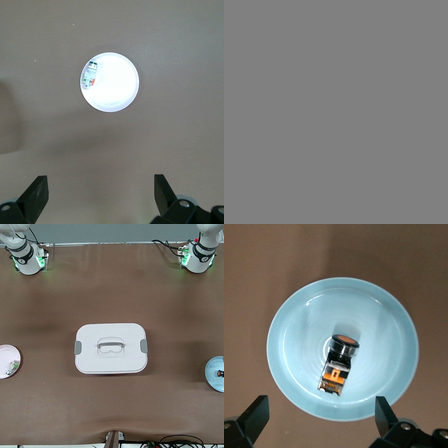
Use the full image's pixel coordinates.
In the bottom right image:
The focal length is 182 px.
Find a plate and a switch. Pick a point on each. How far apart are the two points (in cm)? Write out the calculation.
Plate: pixel (290, 317), depth ≈ 22.5 cm
Switch: pixel (339, 364), depth ≈ 20.7 cm
Gap in the image plane ≈ 8.2 cm
Depth gap = 22.5 - 20.7 = 1.8 cm
Straight-line distance = sqrt(gap in the image plane^2 + depth gap^2) = sqrt(8.2^2 + 1.8^2) = 8.4 cm
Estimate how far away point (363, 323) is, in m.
0.224
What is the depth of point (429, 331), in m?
0.225
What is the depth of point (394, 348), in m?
0.227
